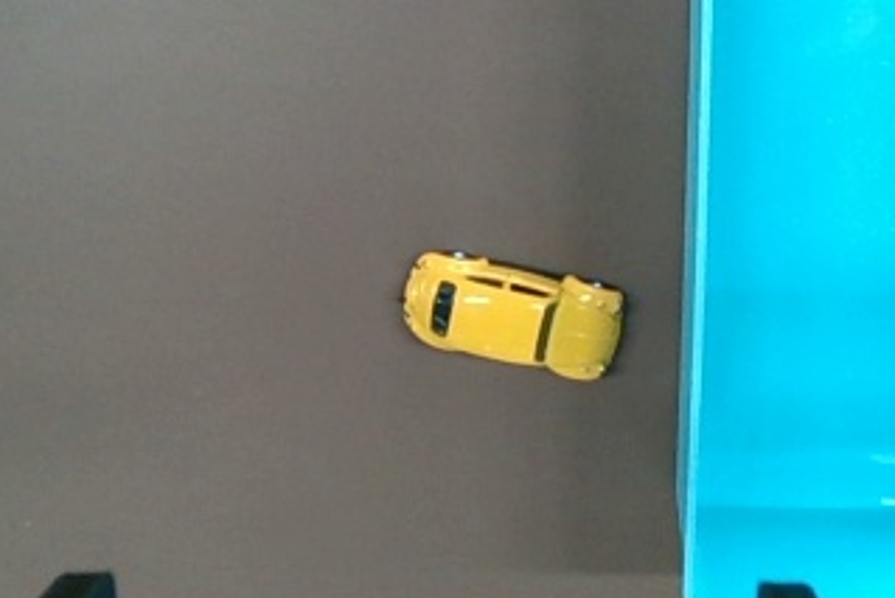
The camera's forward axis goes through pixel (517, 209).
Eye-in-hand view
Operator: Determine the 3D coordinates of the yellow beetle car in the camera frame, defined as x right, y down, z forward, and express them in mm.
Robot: (-22, 45, 511)
